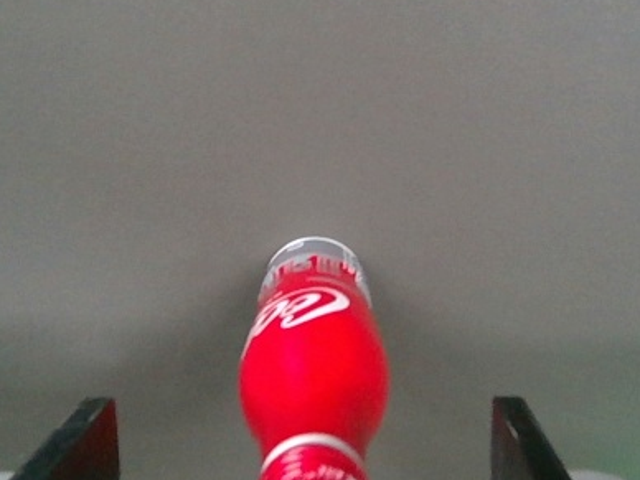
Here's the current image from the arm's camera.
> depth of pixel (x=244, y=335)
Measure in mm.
330 millimeters from the camera.
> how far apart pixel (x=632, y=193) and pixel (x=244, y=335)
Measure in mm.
I get 211 millimeters.
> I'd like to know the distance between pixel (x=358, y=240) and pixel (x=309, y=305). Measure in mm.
Somewhere around 108 millimeters.
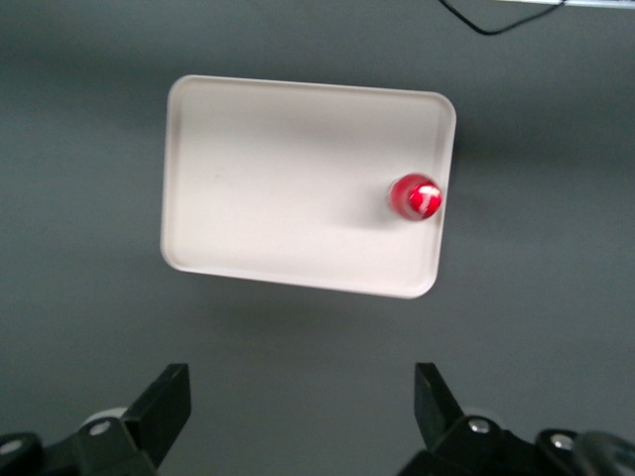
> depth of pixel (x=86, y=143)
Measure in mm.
526 millimeters from the camera.
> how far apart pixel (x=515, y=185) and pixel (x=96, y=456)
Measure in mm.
I get 506 millimeters.
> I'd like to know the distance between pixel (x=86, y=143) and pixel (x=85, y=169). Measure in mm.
Somewhere around 36 millimeters.
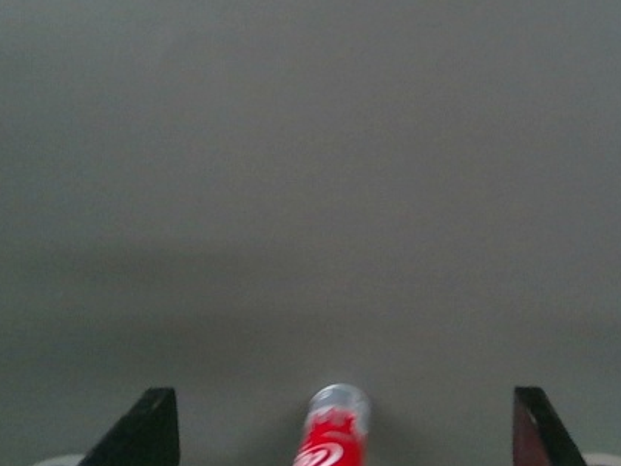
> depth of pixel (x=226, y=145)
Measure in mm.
454 millimeters from the camera.
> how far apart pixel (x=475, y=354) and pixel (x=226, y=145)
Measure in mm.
I get 269 millimeters.
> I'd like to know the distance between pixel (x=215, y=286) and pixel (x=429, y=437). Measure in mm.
Somewhere around 232 millimeters.
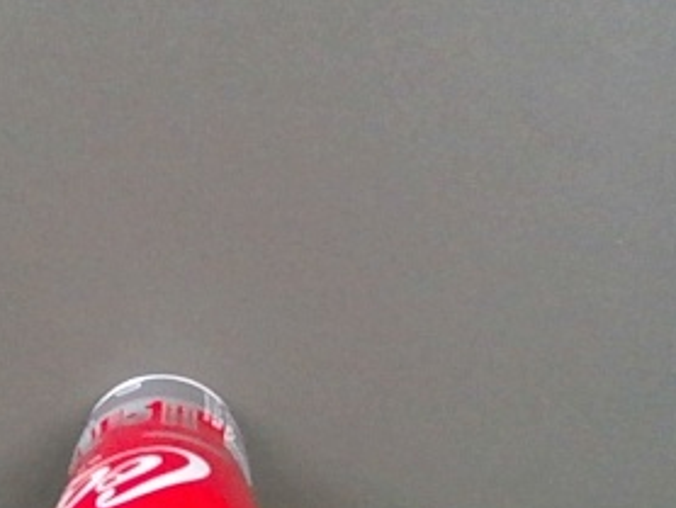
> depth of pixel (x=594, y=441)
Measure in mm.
315 millimeters from the camera.
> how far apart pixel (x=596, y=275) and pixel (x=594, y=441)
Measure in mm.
I get 54 millimeters.
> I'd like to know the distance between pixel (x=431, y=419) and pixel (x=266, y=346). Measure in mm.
Somewhere around 59 millimeters.
